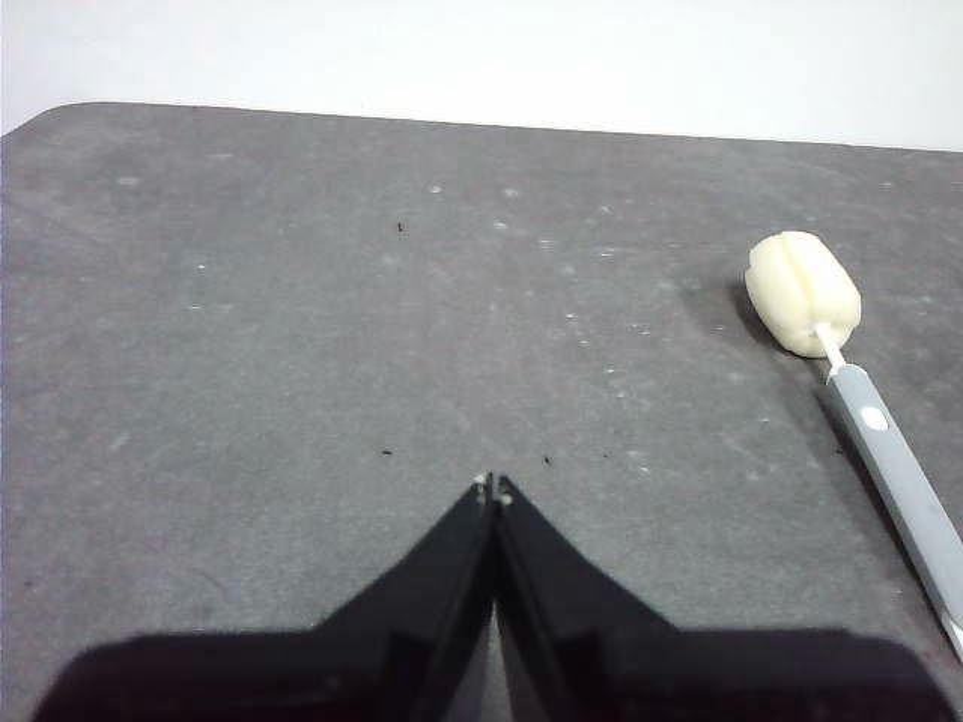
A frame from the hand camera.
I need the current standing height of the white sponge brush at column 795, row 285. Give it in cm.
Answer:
As it sits, the white sponge brush at column 795, row 285 is 5.2cm tall.
